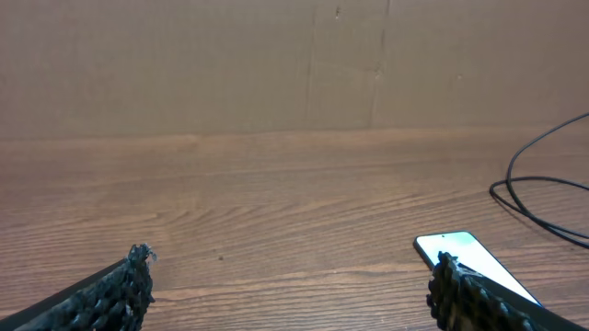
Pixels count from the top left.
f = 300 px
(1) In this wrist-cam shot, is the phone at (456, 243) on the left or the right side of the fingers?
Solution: Right
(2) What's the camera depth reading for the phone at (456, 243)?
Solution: About 34.5 cm
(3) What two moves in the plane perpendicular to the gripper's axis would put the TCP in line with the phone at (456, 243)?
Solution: Right: 18.8 cm, down: 16.0 cm
